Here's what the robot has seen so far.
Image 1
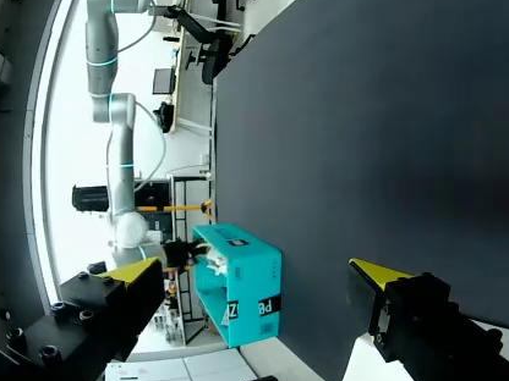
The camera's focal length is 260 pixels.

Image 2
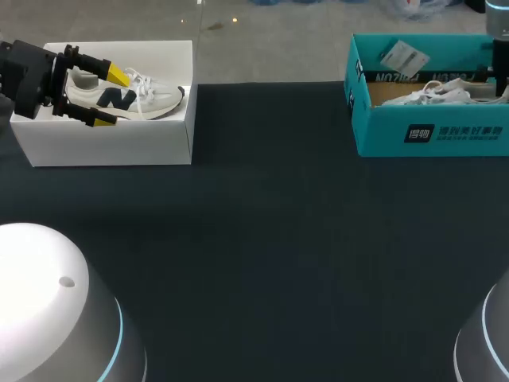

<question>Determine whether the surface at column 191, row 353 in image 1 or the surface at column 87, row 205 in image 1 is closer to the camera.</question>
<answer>the surface at column 87, row 205 in image 1</answer>
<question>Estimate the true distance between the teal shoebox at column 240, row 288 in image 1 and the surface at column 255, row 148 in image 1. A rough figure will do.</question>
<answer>approx. 431 millimeters</answer>
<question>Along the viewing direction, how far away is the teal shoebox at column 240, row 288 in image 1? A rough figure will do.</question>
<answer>approx. 634 millimeters</answer>
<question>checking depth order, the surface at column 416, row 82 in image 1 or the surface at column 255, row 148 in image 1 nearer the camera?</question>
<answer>the surface at column 416, row 82 in image 1</answer>
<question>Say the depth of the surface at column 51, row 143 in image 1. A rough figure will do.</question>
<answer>approx. 2579 millimeters</answer>
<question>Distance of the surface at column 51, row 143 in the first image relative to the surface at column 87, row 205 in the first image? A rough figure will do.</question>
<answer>approx. 1380 millimeters</answer>
